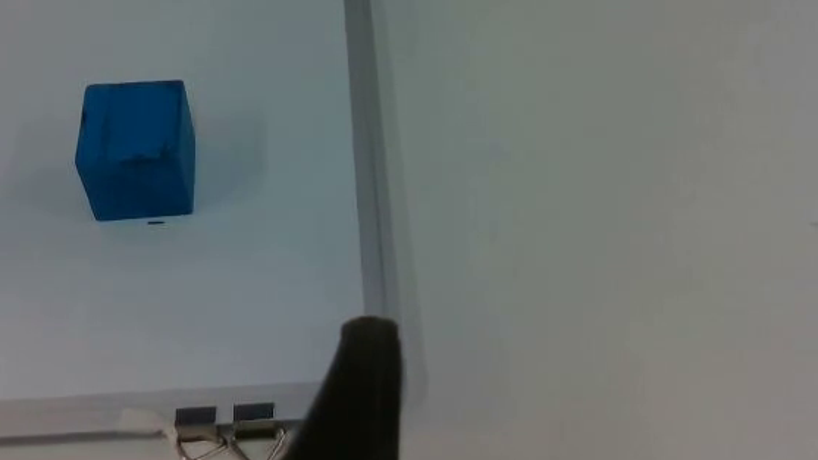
Prompt: From this photo, how wide is the blue cube? Measure in centimeters. No need to be exact.
Response: Somewhere near 6cm.

Prompt: If I'm looking through this camera, how far away is the blue cube? Measure in centimeters. No need to be exact.
Response: I'd say 42cm.

